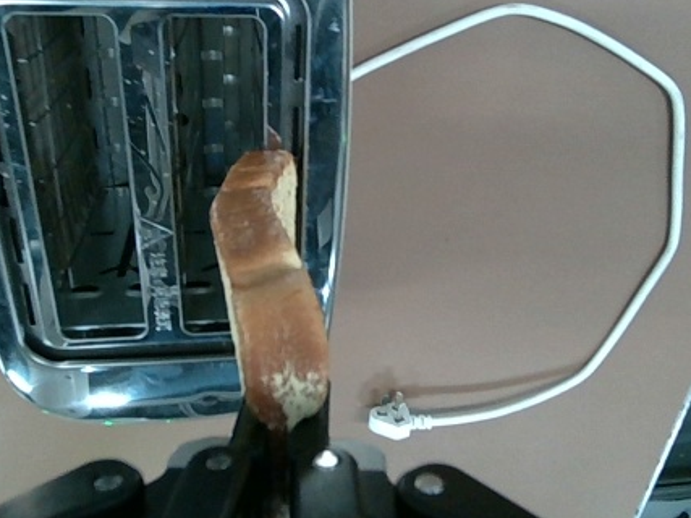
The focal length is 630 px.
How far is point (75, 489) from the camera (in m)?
0.107
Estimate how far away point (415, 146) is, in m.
0.451
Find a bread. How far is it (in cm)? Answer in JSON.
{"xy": [280, 337], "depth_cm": 13.1}
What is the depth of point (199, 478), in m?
0.113
